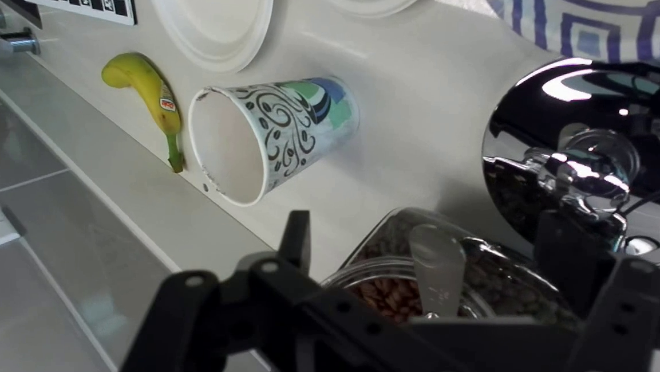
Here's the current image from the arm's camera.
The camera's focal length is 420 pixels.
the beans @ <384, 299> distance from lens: 25.8 centimeters
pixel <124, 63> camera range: 55.4 centimeters
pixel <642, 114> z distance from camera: 20.7 centimeters
